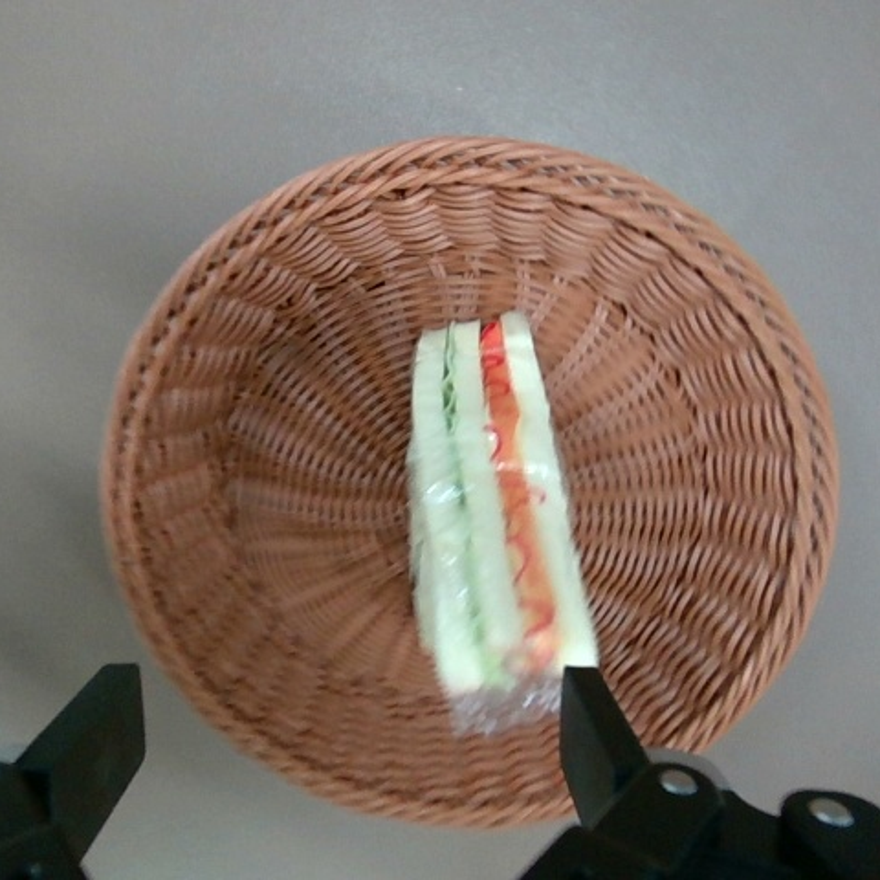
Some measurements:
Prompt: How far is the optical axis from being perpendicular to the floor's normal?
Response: 75 degrees.

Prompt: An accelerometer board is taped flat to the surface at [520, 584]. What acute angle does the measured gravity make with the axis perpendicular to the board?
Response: 51 degrees.

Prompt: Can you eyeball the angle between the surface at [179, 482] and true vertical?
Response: 30 degrees.

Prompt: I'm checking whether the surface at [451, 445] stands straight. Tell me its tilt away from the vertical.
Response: 38 degrees.

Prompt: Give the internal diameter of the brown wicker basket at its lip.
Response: 0.27 m.

